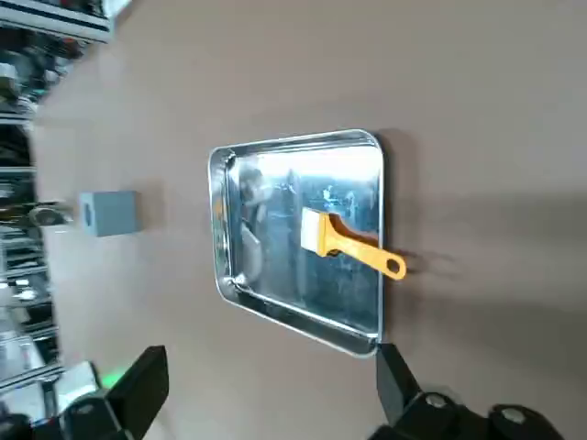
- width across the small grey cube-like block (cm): 11.6
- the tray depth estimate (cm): 37.1
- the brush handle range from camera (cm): 29.1
